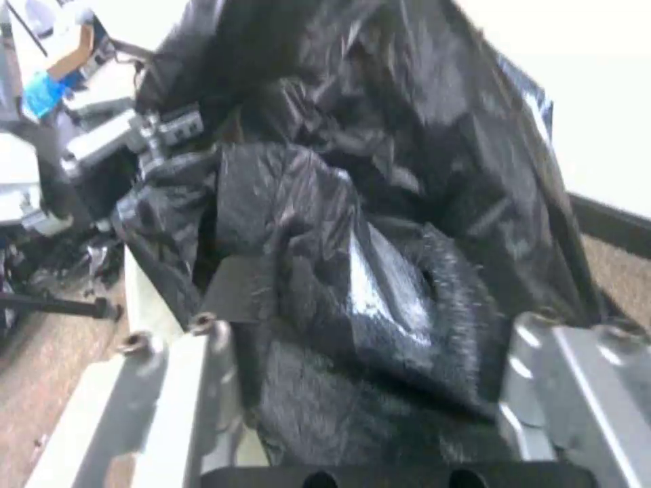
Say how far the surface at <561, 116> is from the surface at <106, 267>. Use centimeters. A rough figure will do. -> 104 cm
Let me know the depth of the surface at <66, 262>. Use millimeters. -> It's 923 mm away.
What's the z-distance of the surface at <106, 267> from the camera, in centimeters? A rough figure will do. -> I'd say 89 cm.
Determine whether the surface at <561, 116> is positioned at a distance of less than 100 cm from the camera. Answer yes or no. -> yes
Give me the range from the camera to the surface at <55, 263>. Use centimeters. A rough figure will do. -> I'd say 92 cm.
